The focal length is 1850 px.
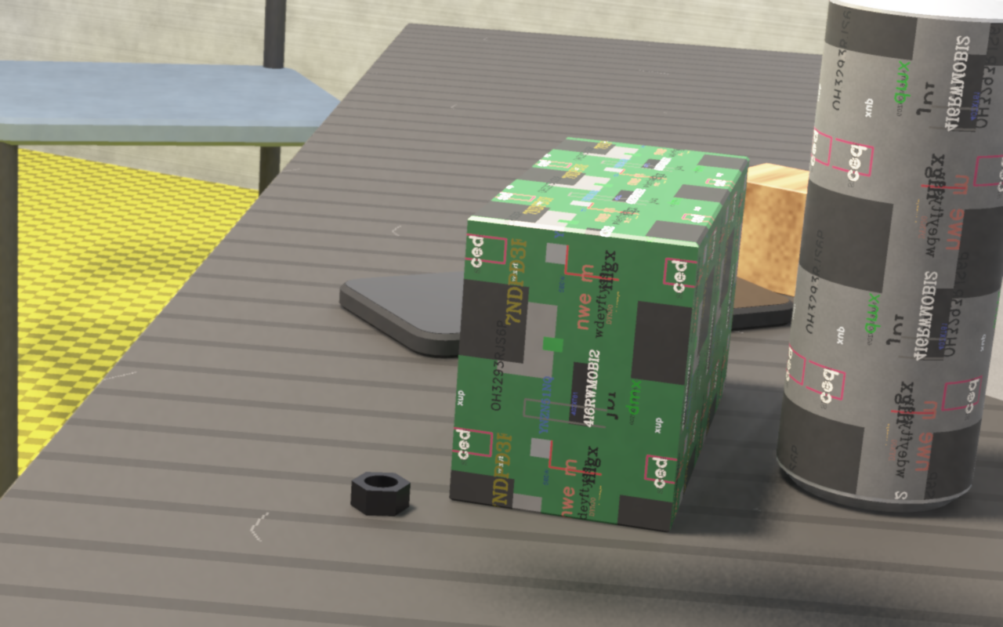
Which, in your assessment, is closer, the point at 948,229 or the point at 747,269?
the point at 948,229

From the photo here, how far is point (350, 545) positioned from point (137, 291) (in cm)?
267.7

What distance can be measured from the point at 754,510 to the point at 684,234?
0.080 m

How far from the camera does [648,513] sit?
46.0 cm

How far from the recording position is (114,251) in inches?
129.81

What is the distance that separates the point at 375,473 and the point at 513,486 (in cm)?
3.5

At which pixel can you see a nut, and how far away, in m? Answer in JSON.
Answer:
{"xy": [380, 494], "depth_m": 0.456}

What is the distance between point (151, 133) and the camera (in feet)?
6.655

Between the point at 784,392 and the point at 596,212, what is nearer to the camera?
the point at 596,212

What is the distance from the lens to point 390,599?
411 millimetres

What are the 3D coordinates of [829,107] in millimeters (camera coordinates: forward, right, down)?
(471, 84, -52)

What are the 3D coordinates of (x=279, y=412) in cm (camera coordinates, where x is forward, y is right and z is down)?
(52.8, -6.3, 2.8)

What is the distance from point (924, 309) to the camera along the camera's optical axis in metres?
0.467

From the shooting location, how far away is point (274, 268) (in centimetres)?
68.5

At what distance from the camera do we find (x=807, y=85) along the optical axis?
125.9cm

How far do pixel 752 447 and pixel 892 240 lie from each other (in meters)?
0.090

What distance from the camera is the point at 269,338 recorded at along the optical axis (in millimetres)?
598

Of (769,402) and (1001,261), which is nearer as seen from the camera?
(1001,261)
